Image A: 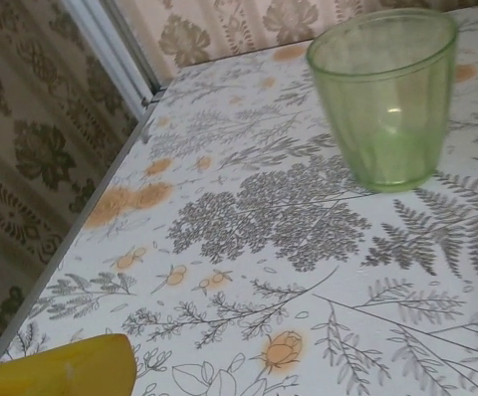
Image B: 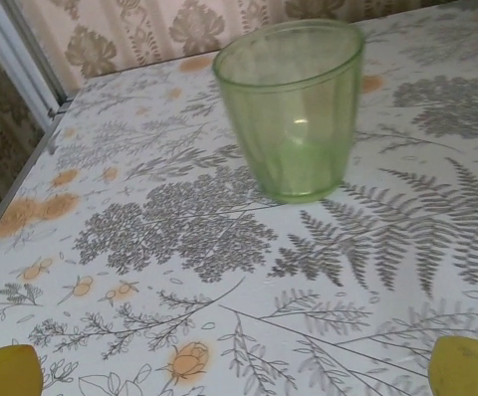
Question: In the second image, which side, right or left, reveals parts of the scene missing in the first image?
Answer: right

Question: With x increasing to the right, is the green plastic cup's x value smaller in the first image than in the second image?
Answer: no

